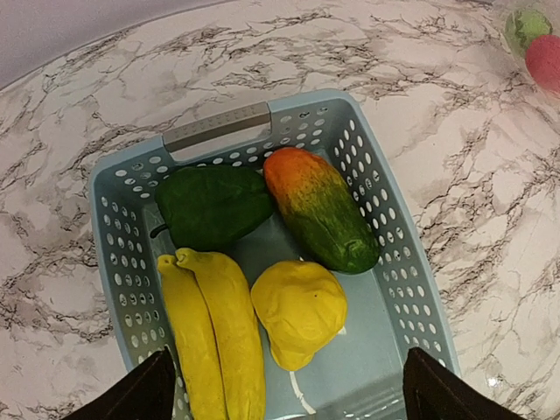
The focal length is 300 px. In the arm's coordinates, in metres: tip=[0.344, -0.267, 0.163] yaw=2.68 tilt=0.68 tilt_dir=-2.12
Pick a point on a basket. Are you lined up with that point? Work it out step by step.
Basket: pixel (353, 380)
Spot straight below the gripper: (279, 332)
Gap right in the image ≈ 0.067 m
Gap up in the image ≈ -0.058 m
Image right, in the arm's axes = (cos(yaw), sin(yaw)) = (cos(2.68), sin(2.68)) = (-0.895, 0.445)
Image up, in the arm's axes = (-sin(yaw), cos(yaw)) = (-0.445, -0.895)
Move = gap right × image right + gap up × image up = 0.067 × (-0.895, 0.445) + (-0.058) × (-0.445, -0.895) = (-0.034, 0.082) m
Goal = tip + move = (0.344, -0.267) + (-0.034, 0.082) = (0.310, -0.185) m
Length of the move = √((-0.034)² + 0.082²) = 0.089 m
Lined up (within 0.02 m)? 0.089 ≥ 0.02, so no
